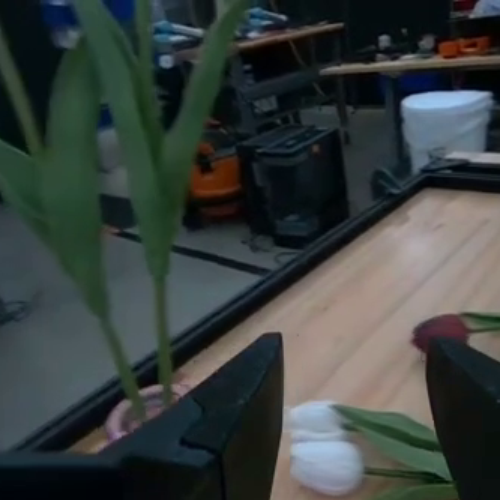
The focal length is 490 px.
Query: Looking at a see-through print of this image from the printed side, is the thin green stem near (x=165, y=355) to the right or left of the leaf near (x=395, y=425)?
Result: left
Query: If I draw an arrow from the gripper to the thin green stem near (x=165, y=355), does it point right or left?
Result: left
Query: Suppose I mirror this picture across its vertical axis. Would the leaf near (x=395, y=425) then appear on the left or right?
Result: left
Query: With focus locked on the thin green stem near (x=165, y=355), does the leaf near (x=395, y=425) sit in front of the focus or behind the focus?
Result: behind the focus
